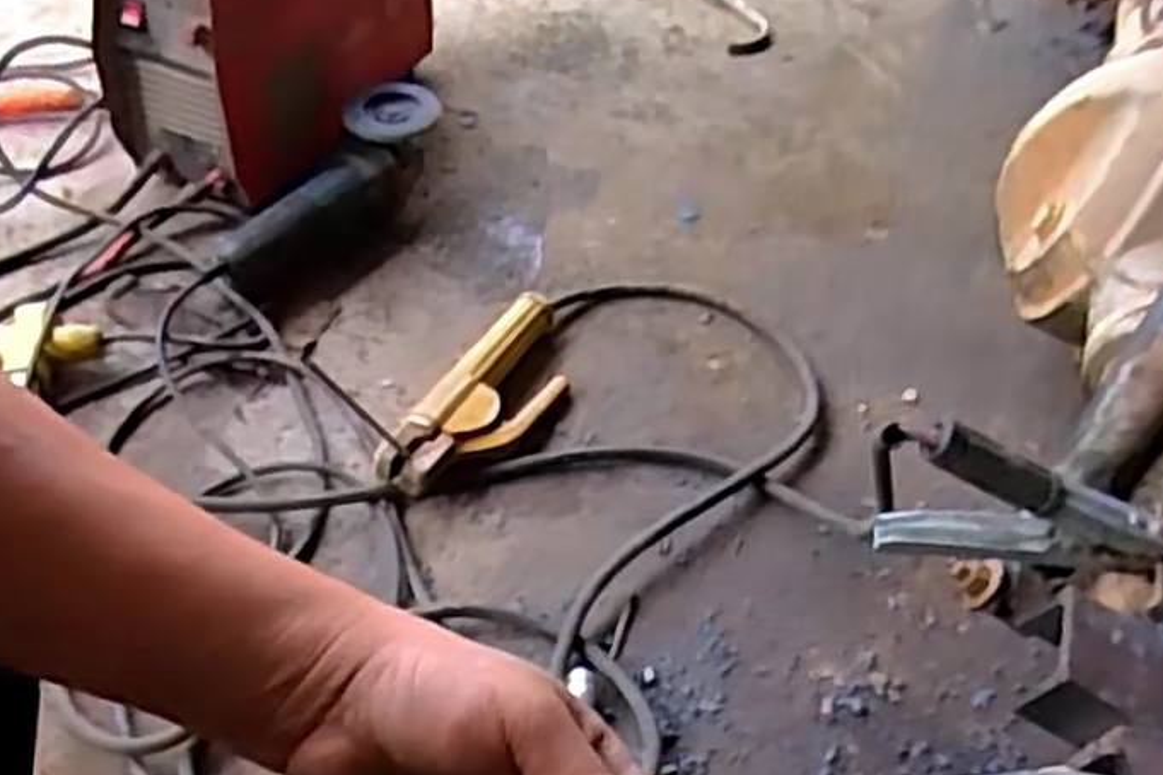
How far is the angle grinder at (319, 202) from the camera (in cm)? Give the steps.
Edge pixels: (438, 97), (241, 295)
Actual size ≈ 26.9 cm
Size in pixels = √((438 - 241)² + (295 - 97)²) = 279 px
Focal length ≈ 1220 px
Depth = focal length · actual size / size in pixels = 1220 · 26.9 / 279 = 117.6 cm
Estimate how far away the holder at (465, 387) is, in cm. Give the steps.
Edge pixels: (555, 308), (386, 485)
Actual size ≈ 20.7 cm
Size in pixels = √((555 - 386)² + (485 - 308)²) = 245 px
Depth = focal length · actual size / size in pixels = 1220 · 20.7 / 245 = 103.1 cm
